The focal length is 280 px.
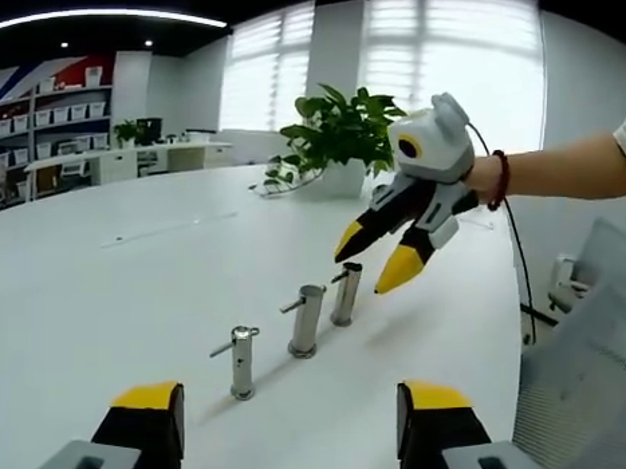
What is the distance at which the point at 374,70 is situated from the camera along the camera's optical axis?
93.37 inches

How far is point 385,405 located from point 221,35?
5152mm

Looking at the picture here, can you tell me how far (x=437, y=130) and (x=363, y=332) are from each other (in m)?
0.21

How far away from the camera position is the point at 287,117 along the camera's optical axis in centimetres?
323.4

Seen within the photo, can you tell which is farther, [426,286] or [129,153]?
[129,153]

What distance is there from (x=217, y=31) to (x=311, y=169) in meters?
4.56

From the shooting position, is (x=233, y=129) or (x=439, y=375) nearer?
(x=439, y=375)

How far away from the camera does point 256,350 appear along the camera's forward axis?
9.19 inches

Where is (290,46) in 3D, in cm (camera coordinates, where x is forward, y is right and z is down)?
(297.6, -22.0, -237.2)

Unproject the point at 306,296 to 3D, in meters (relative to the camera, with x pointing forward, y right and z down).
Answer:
(0.215, -0.005, 0.048)

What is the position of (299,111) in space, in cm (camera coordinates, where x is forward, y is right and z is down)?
(87.7, -3.7, -40.7)

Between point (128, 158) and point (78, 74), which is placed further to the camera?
point (78, 74)

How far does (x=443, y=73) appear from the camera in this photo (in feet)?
6.50

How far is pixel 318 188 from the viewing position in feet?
3.20

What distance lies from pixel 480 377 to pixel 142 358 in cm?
32.3

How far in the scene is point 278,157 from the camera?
0.88 meters

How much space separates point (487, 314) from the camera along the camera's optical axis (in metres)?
0.34

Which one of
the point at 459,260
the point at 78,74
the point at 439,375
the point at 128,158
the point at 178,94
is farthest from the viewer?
the point at 178,94

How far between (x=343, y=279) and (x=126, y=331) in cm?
22.2

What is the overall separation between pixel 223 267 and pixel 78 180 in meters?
4.47

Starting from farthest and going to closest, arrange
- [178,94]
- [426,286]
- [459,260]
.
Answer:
[178,94]
[459,260]
[426,286]

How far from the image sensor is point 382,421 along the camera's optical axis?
176mm

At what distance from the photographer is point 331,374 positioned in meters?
0.22
